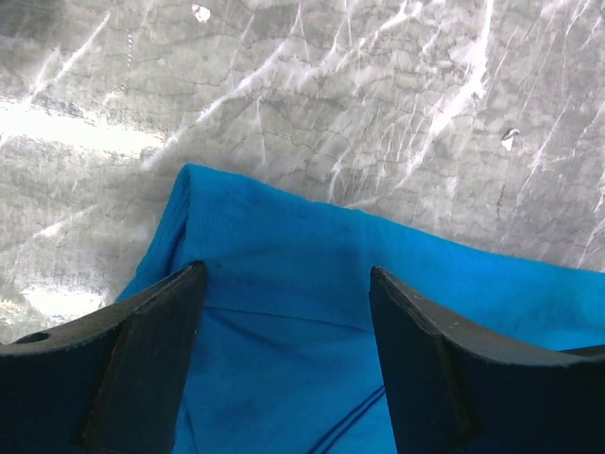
> What is the current distance between the fingertips and the blue cloth at <285, 378>?
a: 3 centimeters b: 2 centimeters c: 6 centimeters
c
